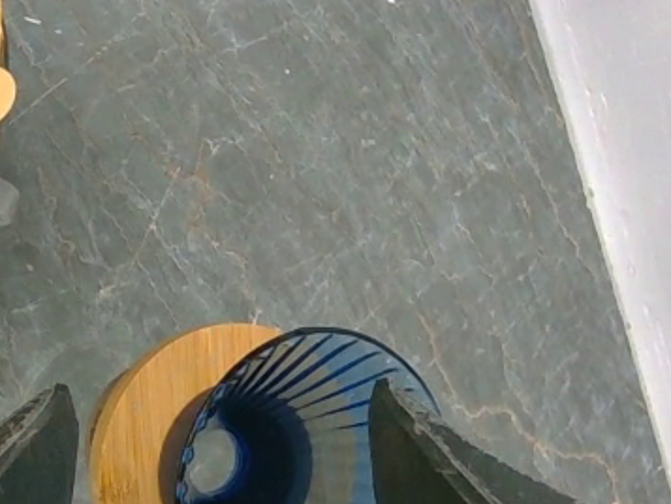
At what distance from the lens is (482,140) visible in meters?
0.566

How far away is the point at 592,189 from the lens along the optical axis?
0.627 m

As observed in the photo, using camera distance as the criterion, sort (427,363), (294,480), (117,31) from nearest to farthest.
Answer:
1. (294,480)
2. (117,31)
3. (427,363)

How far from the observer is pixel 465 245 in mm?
548

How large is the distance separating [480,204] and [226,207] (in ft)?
0.628

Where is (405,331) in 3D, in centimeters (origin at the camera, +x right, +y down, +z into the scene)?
(4.1, 5.0, 51.2)

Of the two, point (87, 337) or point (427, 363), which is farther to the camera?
point (427, 363)

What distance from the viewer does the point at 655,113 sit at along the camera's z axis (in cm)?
59.4

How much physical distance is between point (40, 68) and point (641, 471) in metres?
0.515

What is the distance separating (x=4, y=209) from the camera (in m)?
0.370

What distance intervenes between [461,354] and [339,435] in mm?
275

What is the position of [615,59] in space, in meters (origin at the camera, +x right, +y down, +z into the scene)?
(0.191, -0.132, 0.601)

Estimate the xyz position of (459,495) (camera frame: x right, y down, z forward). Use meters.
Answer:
(0.014, 0.028, 0.094)

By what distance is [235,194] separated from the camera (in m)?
0.450

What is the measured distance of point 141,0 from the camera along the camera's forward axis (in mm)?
428

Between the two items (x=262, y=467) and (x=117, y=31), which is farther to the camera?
(x=117, y=31)

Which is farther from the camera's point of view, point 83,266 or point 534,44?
point 534,44

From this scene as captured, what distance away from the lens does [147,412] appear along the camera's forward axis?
0.257 metres

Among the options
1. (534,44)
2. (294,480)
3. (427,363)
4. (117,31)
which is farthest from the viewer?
(534,44)

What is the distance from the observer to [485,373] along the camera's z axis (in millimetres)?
548

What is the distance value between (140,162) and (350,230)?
0.138 meters

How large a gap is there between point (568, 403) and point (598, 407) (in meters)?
0.033

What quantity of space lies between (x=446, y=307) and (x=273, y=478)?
261mm
